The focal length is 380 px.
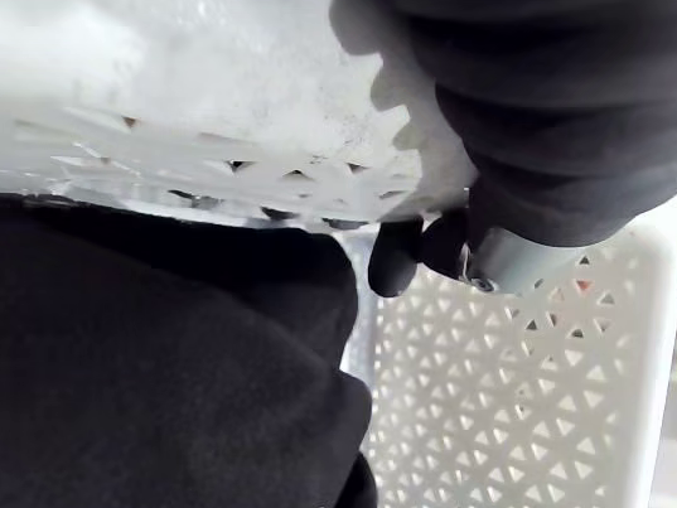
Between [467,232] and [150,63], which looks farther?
[467,232]

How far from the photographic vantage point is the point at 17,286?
7.8 centimetres

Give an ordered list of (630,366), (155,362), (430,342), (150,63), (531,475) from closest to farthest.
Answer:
(150,63) → (155,362) → (630,366) → (531,475) → (430,342)

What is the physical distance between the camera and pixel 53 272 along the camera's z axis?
8.3 cm

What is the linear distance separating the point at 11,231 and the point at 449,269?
0.379ft

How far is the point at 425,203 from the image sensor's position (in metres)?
0.113

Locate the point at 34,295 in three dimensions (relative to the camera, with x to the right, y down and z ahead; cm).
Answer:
(-6.5, 0.9, 7.9)

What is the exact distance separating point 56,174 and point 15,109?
0.087 ft

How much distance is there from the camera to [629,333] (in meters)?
0.146

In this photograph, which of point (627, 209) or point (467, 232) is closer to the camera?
point (627, 209)

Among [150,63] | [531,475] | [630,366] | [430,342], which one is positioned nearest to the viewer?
[150,63]

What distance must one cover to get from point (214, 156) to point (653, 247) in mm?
150

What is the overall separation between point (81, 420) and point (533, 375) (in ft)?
0.552

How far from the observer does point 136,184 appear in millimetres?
88

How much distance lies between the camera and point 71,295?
0.270 ft

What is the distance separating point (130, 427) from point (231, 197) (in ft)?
0.184

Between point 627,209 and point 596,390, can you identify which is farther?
point 596,390

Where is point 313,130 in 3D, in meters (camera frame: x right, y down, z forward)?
(-0.005, -0.023, 0.070)

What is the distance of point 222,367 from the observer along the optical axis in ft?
0.307

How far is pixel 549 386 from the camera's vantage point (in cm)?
16.5

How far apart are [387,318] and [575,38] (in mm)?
197

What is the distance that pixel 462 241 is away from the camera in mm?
111

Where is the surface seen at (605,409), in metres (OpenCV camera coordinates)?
(0.103, 0.060, 0.151)
